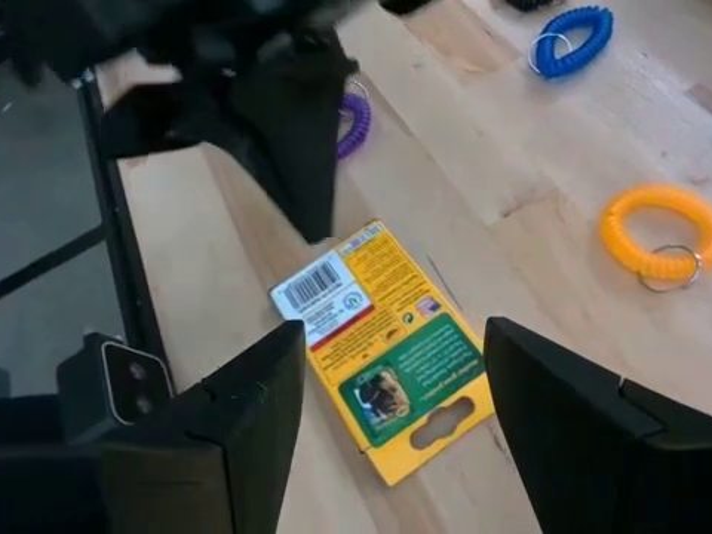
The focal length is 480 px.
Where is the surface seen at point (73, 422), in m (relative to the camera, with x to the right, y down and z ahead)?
(-0.120, 0.066, 0.204)

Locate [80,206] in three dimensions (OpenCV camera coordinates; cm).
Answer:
(-86.3, -18.8, 151.2)

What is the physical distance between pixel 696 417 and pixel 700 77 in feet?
0.90

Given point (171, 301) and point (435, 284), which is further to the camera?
point (171, 301)

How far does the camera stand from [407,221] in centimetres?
26.9

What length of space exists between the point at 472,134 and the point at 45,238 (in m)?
1.59

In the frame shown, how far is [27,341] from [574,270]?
4.892ft

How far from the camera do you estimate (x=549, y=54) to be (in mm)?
285

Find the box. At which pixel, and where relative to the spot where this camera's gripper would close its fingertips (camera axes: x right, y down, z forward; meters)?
[384, 349], offset (0.002, 0.021, 0.120)

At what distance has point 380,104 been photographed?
1.031 ft

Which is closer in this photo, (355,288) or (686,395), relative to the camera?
(686,395)

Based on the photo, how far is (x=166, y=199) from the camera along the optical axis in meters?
0.33

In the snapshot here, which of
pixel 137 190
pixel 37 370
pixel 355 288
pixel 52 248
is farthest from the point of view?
pixel 52 248

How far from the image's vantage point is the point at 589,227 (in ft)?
0.79

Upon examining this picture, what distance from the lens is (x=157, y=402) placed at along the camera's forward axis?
23.3cm

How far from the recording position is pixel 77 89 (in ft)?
1.37

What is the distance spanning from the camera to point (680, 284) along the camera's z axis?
0.21 metres

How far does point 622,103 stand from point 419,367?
0.616ft
